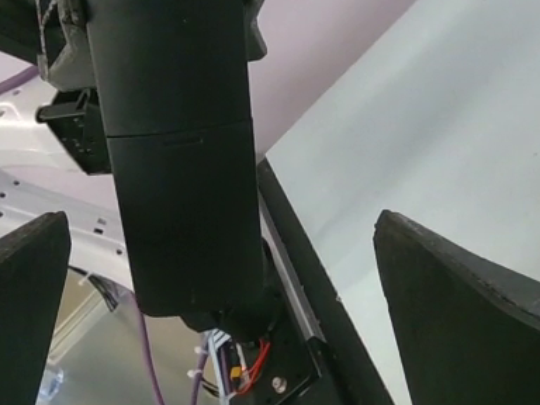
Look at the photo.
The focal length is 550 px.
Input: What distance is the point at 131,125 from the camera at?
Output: 134 millimetres
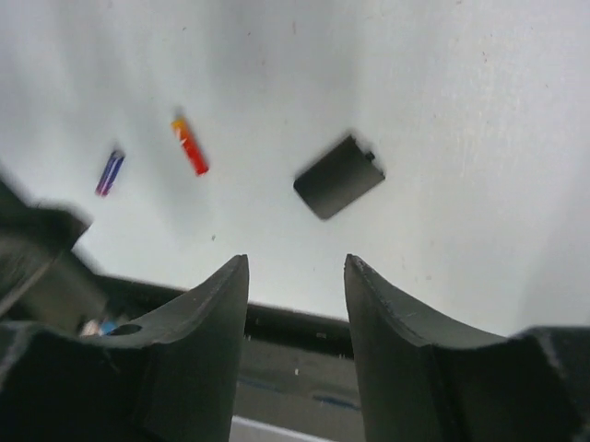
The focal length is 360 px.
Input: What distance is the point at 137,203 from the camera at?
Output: 312 millimetres
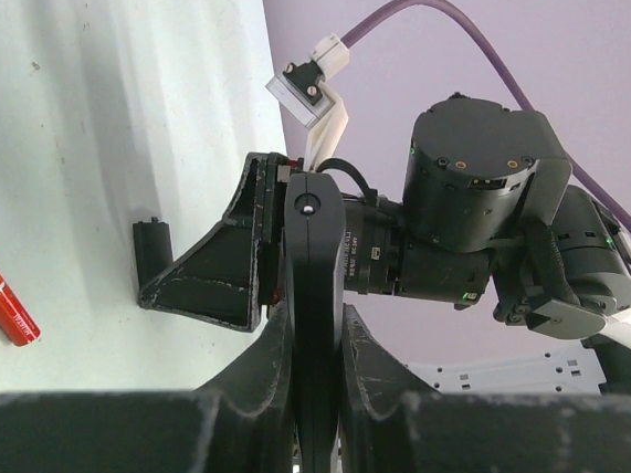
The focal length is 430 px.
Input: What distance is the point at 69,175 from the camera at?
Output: 232 millimetres
